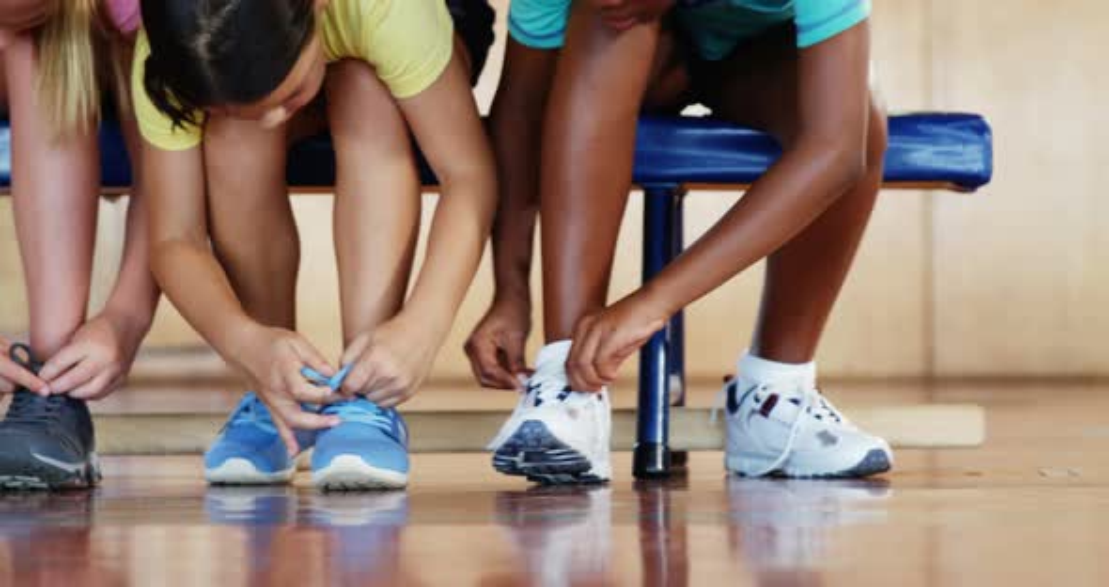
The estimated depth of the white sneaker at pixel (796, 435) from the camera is 3.28 m.
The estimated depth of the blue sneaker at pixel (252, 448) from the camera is 3.20 m.
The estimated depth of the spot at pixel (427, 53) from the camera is 3.09 m.
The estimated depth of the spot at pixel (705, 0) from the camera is 3.22 m.
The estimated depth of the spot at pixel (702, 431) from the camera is 3.50 m.
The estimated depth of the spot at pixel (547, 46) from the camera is 3.30 m.
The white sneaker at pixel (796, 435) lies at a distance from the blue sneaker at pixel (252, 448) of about 0.66 m.
